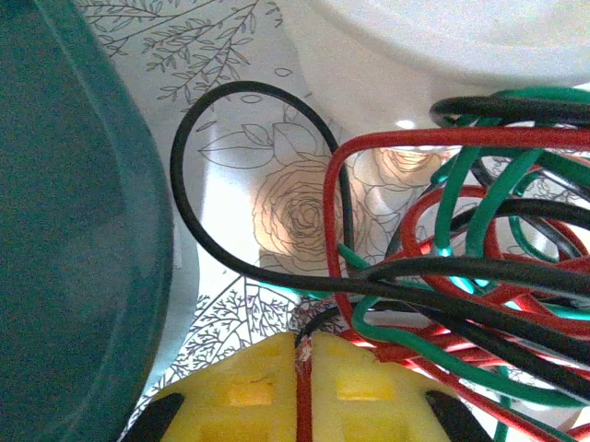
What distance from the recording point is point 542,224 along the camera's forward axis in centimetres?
9.6

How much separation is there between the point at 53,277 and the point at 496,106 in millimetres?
130

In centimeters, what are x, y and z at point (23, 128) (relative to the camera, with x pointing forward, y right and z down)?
(12.2, -9.4, -3.2)

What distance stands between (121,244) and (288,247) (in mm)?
53

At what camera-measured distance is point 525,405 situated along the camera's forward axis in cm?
10.6

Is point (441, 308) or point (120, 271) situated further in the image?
point (120, 271)

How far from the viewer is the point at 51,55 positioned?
12.5cm

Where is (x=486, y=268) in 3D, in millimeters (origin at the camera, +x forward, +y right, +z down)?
(57, 30, 7)

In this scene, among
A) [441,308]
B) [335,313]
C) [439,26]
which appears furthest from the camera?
[439,26]

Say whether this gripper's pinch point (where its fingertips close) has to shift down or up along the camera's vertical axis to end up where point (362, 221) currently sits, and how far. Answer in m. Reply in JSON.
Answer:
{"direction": "up", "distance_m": 0.034}

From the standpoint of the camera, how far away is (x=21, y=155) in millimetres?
120

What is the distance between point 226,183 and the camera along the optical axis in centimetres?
12.2

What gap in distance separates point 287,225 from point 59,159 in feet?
0.262

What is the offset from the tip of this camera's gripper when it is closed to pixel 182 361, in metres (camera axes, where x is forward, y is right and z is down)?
(0.017, -0.037, 0.009)

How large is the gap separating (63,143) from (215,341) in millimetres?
84

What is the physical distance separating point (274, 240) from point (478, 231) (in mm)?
66

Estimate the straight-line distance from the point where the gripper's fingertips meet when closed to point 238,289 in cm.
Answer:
3.2

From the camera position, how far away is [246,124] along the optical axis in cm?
12.7

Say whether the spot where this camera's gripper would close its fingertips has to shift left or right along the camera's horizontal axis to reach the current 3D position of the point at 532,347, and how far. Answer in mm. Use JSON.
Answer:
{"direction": "right", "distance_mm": 38}

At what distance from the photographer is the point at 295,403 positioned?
0.062 metres

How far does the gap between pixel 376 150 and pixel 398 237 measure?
0.032m

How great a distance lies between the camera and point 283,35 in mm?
134

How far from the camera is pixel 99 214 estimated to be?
11.6cm

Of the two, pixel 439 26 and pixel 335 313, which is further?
pixel 439 26

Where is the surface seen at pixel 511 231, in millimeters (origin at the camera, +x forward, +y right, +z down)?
(118, 70, 3)

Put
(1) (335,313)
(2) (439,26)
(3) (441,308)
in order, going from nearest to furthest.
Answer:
(3) (441,308), (1) (335,313), (2) (439,26)

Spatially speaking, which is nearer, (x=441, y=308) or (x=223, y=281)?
(x=441, y=308)
